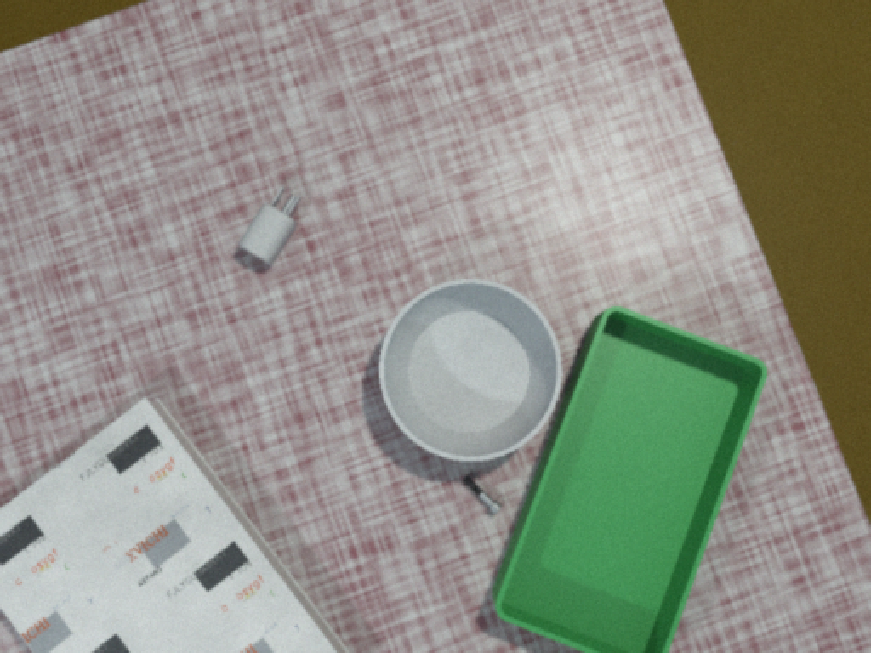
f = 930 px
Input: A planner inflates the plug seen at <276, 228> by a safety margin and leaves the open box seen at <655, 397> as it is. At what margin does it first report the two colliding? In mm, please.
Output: ~211 millimetres
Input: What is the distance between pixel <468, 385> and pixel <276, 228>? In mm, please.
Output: ~165 millimetres
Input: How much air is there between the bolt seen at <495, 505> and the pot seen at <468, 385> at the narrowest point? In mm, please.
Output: ~23 millimetres
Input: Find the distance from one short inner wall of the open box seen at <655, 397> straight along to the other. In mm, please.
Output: ~204 millimetres
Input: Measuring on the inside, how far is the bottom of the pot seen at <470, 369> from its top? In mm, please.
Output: ~43 millimetres
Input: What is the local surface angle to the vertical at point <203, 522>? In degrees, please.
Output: ~90 degrees
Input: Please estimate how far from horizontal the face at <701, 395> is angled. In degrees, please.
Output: ~0 degrees
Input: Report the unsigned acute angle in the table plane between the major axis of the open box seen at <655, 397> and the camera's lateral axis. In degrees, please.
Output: ~69 degrees
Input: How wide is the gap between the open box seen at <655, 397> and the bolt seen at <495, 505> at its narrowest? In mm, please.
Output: ~14 millimetres
